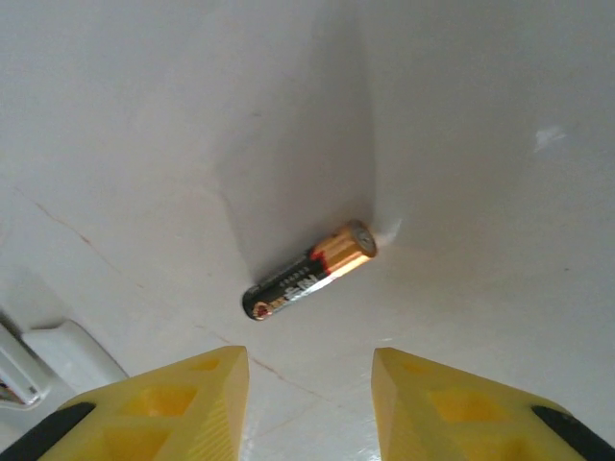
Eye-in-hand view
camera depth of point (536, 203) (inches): 3.1
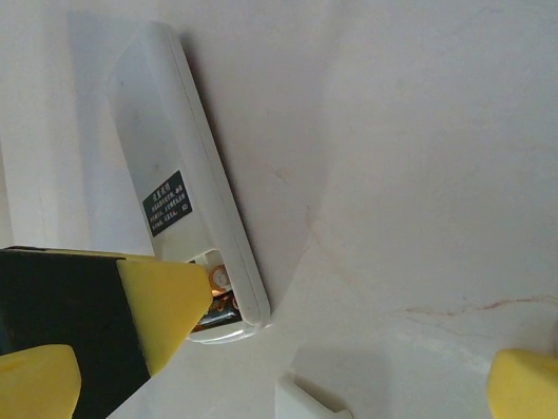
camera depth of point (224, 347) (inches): 7.4
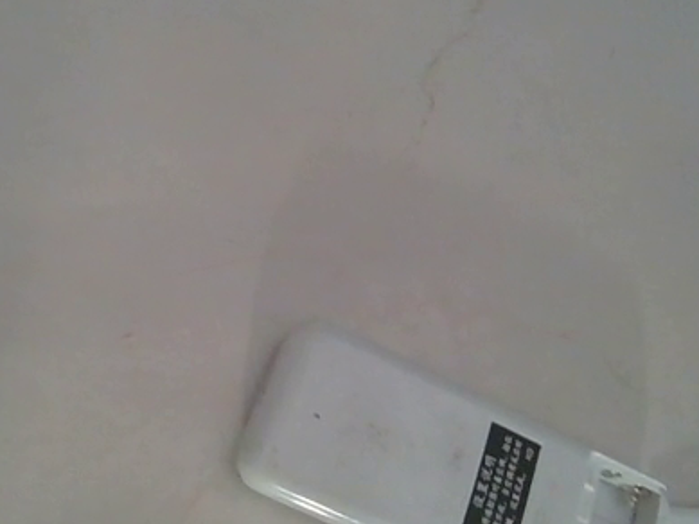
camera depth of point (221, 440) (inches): 7.9
